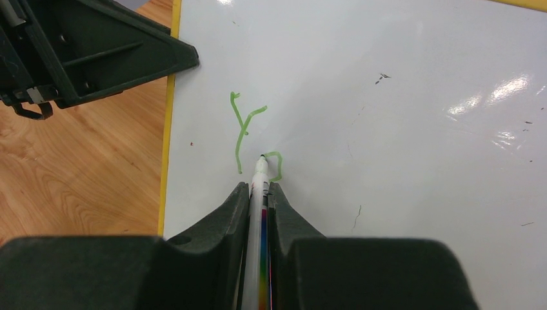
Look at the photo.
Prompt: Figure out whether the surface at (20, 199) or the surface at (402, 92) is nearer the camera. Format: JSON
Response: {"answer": "surface at (402, 92)"}

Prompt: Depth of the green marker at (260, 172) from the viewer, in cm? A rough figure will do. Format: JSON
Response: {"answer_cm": 16}

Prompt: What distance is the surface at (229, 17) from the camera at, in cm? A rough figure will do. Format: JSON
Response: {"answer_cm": 16}

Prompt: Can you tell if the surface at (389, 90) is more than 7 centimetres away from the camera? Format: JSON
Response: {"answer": true}

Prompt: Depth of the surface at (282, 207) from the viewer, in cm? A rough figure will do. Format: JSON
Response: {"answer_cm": 11}

